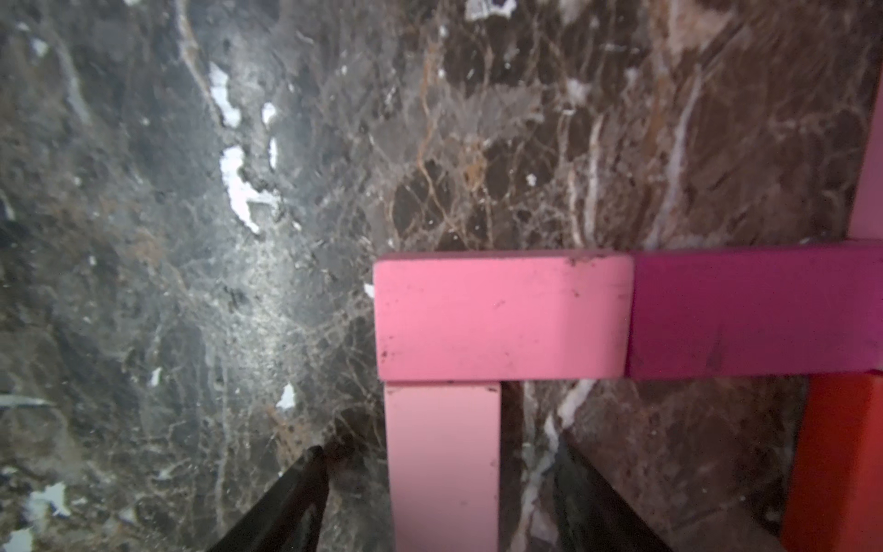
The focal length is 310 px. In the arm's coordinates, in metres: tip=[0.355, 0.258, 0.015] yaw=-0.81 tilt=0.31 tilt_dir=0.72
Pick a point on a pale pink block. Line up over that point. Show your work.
Pale pink block: pixel (444, 481)
Spot straight below the gripper: (439, 460)
Error right in the picture ≈ 0.001 m
Error up in the picture ≈ 0.003 m
Picture right, in the arm's axes = (cos(yaw), sin(yaw)) = (cos(-0.81), sin(-0.81)) = (0.689, -0.724)
Picture up, in the arm's axes = (-sin(yaw), cos(yaw)) = (0.724, 0.689)
Move = error right × picture right + error up × picture up = 0.001 × (0.689, -0.724) + 0.003 × (0.724, 0.689) = (0.003, 0.001) m
Goal = tip + move = (0.355, 0.258) + (0.003, 0.001) = (0.358, 0.259) m
Distance to move = √(0.003² + 0.001²) = 0.003 m
Lined up before moving (within 0.02 m)? 0.003 < 0.02, so yes
